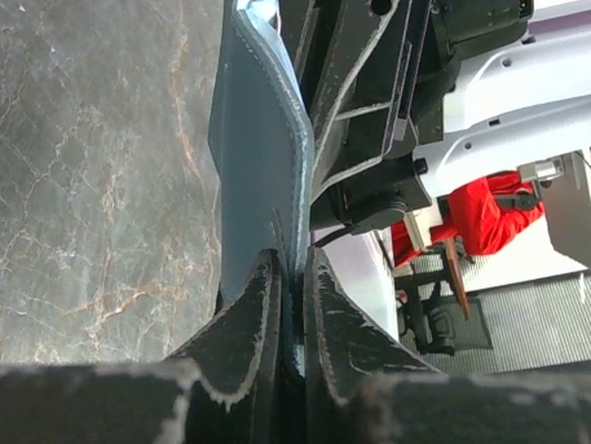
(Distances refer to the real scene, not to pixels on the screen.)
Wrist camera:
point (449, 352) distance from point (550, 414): 4590 millimeters
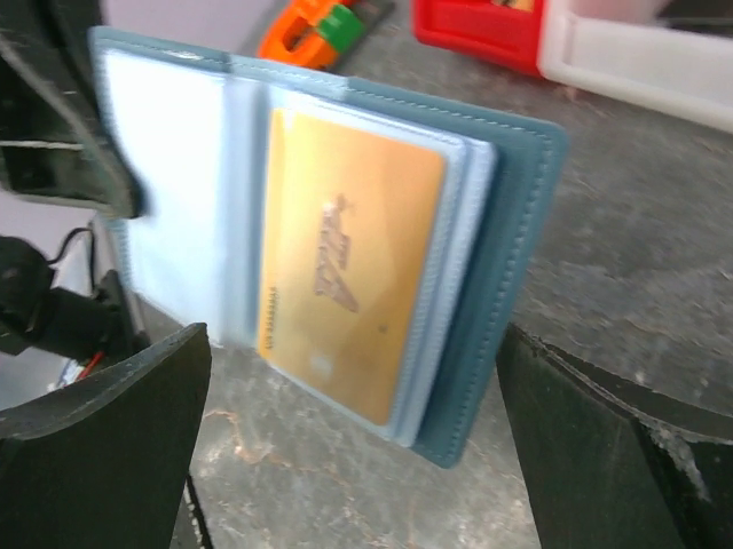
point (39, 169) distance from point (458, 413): 200 millimeters
